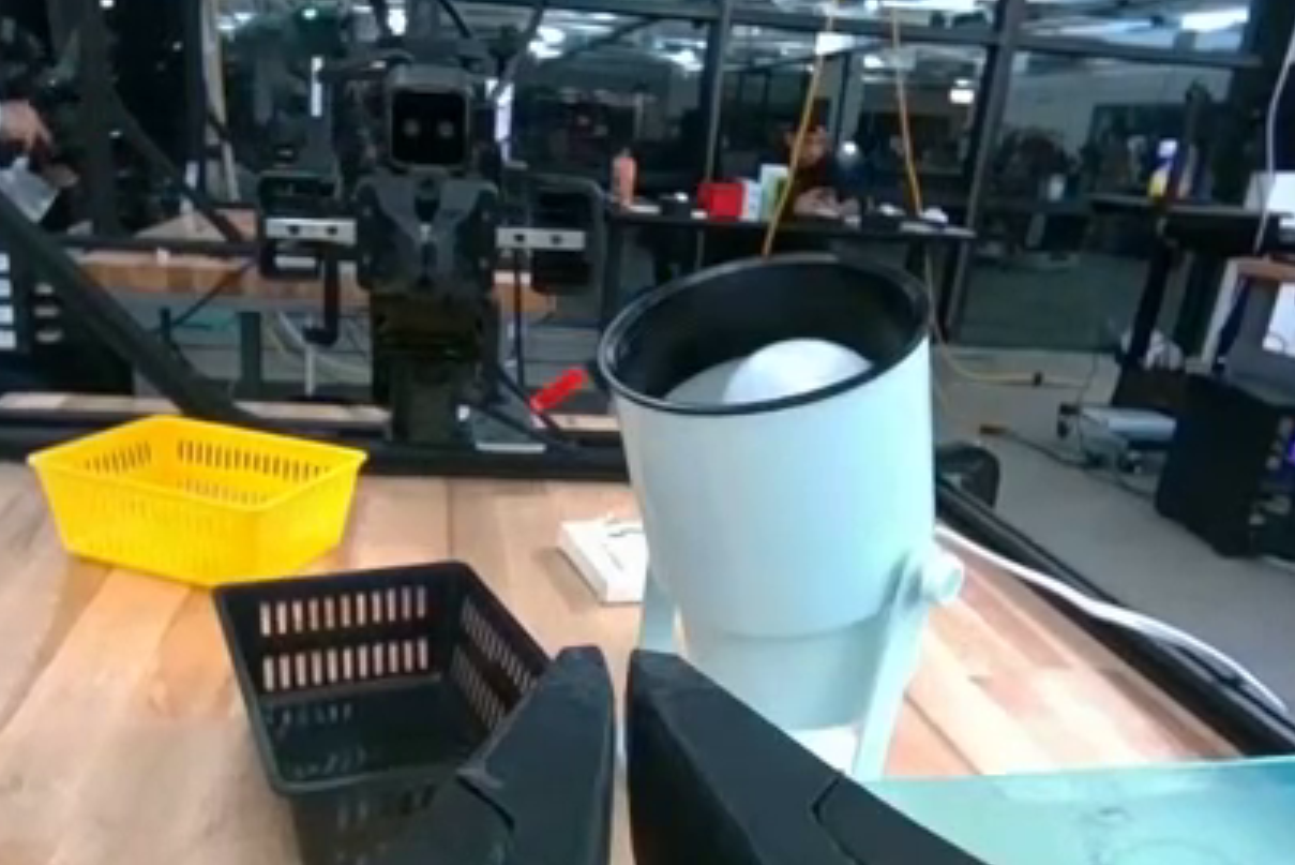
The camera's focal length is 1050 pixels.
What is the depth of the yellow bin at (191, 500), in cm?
55.0
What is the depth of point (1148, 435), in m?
3.384
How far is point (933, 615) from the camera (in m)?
0.585
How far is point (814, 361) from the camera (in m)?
0.345
